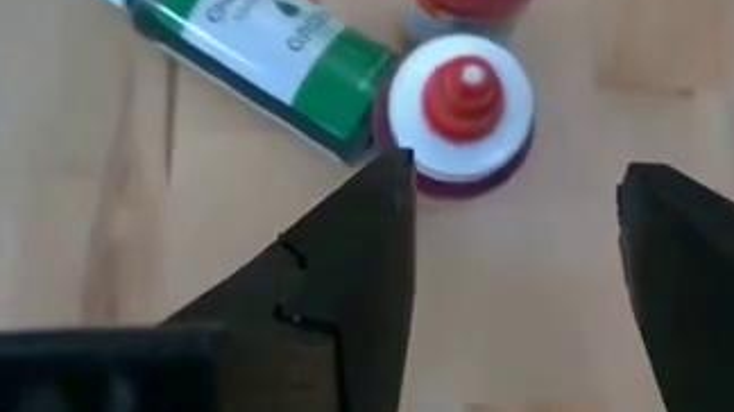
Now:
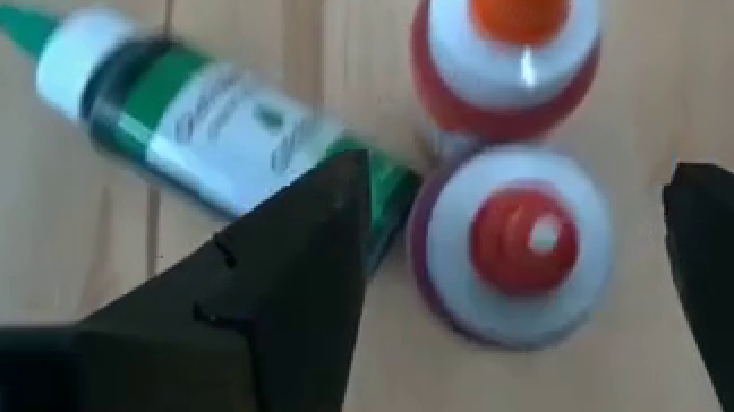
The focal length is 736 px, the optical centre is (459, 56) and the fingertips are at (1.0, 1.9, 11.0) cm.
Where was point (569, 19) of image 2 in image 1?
out of view
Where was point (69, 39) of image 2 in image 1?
out of view
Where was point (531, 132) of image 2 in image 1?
[497, 8]
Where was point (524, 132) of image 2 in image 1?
[492, 7]
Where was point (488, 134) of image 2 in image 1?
[464, 9]
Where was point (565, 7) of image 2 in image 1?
out of view
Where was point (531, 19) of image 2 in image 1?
out of view
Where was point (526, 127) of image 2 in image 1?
[494, 3]
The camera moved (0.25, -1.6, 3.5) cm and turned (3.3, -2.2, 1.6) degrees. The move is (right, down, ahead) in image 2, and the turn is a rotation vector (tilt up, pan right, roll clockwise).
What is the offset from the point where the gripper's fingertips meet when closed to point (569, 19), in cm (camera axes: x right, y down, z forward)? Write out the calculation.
Match in image 1: out of view, so can't triangulate
Depth ≈ 10.9 cm
Right of the camera = (x - centre x) * depth / focal length = (569 - 459) * 10.9 / 736 = 1.6 cm
Down from the camera = (y - centre y) * depth / focal length = (19 - 56) * 10.9 / 736 = -0.5 cm
From the fingertips = (right, down, depth) - fingertips = (1.6, -0.5, 10.9) - (1.0, 1.9, 11.0) = (0.6, -2.4, -0.1) cm
Between the fingers? no
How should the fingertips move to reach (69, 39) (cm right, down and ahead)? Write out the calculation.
Match in image 1: out of view, so can't triangulate
Depth ≈ 17.7 cm
Right of the camera = (x - centre x) * depth / focal length = (69 - 459) * 17.7 / 736 = -9.4 cm
Down from the camera = (y - centre y) * depth / focal length = (39 - 56) * 17.7 / 736 = -0.4 cm
From the fingertips = (right, down, depth) - fingertips = (-9.4, -0.4, 17.7) - (1.0, 1.9, 11.0) = (-10.4, -2.3, 6.7) cm
Between the fingers? no
